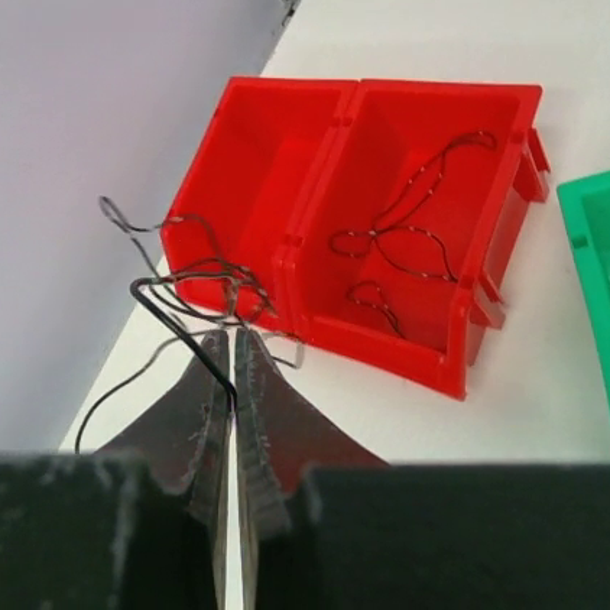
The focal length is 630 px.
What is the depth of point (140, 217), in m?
0.631
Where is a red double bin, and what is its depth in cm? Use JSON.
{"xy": [392, 344], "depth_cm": 37.9}
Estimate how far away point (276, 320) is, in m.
0.438
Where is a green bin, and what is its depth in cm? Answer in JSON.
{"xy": [593, 292], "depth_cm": 29.4}
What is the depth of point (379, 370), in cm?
42.4
